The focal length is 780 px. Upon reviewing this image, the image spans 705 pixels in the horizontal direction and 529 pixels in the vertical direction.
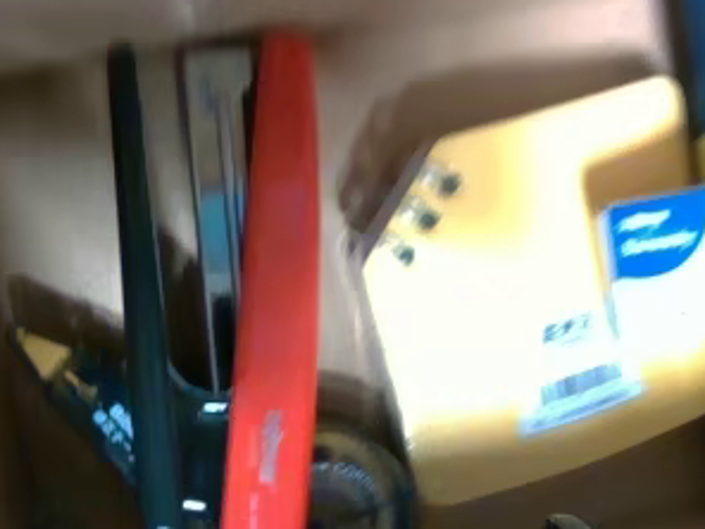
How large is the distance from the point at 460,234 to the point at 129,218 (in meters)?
0.067

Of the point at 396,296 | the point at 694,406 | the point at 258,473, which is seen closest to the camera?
the point at 258,473

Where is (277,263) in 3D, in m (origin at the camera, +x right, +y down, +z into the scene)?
(-0.014, 0.000, 0.143)

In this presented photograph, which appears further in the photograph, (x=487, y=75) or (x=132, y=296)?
(x=487, y=75)

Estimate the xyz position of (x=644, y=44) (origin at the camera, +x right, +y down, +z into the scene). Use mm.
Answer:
(66, -50, 181)

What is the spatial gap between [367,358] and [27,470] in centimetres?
7.9

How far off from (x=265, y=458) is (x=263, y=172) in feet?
0.173

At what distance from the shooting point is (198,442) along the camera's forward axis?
0.146 m

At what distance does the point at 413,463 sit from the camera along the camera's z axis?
171 millimetres

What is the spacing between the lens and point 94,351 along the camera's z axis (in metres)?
0.163

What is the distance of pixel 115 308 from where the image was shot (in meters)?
0.167

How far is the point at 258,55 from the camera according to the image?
15.1 centimetres

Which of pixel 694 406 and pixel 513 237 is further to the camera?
pixel 694 406

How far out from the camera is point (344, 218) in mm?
172

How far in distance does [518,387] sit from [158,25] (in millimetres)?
105

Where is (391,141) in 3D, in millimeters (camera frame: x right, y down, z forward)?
(8, -27, 173)

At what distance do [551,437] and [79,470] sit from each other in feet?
0.348

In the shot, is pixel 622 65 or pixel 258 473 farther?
pixel 622 65

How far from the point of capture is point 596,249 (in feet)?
0.556

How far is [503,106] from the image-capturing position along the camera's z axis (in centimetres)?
17.8

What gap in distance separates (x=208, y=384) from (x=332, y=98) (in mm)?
67

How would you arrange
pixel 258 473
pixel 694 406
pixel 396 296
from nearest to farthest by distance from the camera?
pixel 258 473
pixel 396 296
pixel 694 406

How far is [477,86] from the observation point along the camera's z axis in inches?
6.94
